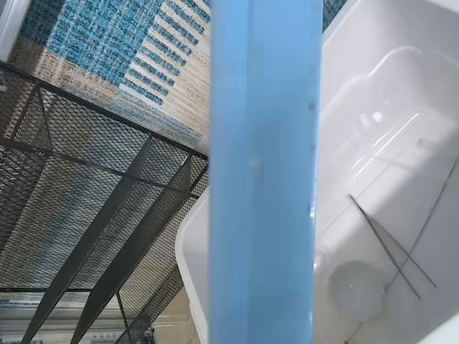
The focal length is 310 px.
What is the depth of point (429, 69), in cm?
29.0
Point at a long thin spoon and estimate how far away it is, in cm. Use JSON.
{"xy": [434, 201], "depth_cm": 34.3}
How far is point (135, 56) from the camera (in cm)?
38.7
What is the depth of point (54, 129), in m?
0.392
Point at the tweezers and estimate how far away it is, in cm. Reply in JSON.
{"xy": [383, 244], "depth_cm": 36.7}
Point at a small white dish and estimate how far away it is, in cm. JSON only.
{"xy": [354, 291], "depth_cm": 35.8}
